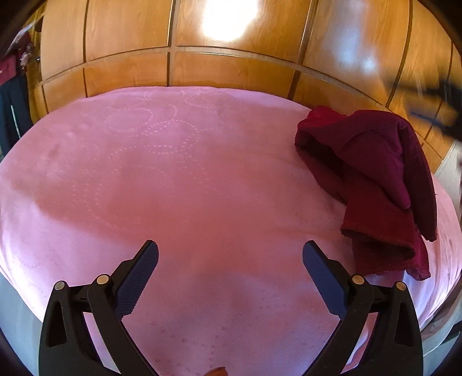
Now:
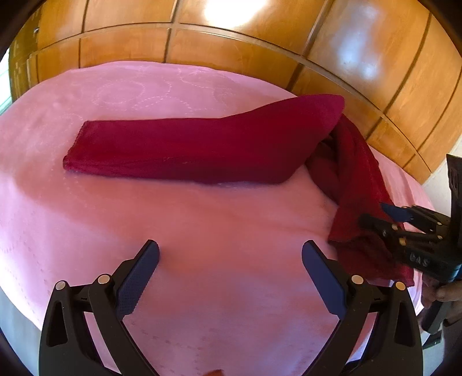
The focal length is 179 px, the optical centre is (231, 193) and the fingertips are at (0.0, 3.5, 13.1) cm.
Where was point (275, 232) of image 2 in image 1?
[278, 236]
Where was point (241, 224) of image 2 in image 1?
[244, 230]
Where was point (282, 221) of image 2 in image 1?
[286, 225]
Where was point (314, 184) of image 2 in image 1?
[319, 188]
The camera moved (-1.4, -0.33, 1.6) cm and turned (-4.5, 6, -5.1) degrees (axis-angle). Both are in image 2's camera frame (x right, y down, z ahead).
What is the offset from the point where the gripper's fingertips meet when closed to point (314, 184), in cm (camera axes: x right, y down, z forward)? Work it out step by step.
Match in image 1: (319, 188)
Lens distortion: small
Corrected for the turn = (319, 188) rotated by (4.5, -6, 5.1) degrees = (298, 181)
Shift in x = 298 - 314 = -16 px
Pixels from centre = 298 - 231 = 67 px
Depth = (focal length · move right - pixels from centre · move ahead) / shift = (179 · (-1.4) - 67 · 1.6) / (-16) = (-250.6 - 107.2) / (-16) = -357.8 / (-16) = 22.4 cm
Right of the camera ≈ 11.2 cm
Down from the camera ≈ -1.1 cm
From the fingertips = (right, down, depth) - fingertips = (11.2, -1.1, 22.4) - (0.0, 3.5, 13.1) = (11.2, -4.6, 9.3) cm
Would the fingertips close on that exact spot? no
